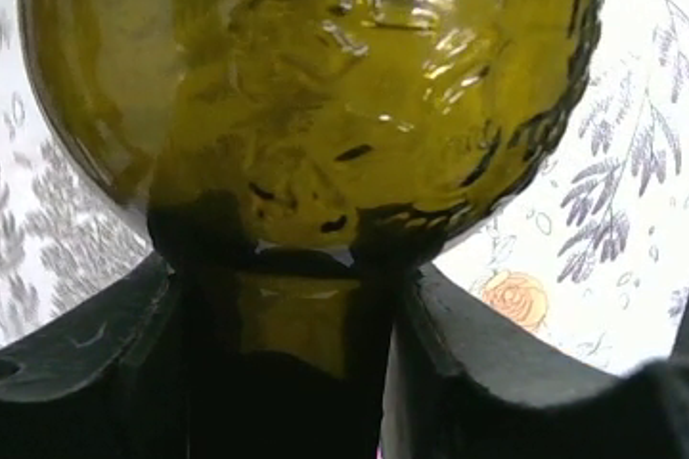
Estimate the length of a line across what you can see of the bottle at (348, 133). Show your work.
Actual span ≈ 6.6 cm
Endpoints: (58, 133), (561, 133)
Span in the image = 561 − 58 = 503 px
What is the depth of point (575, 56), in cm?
9.5
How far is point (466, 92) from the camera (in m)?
0.087
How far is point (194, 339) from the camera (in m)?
0.110
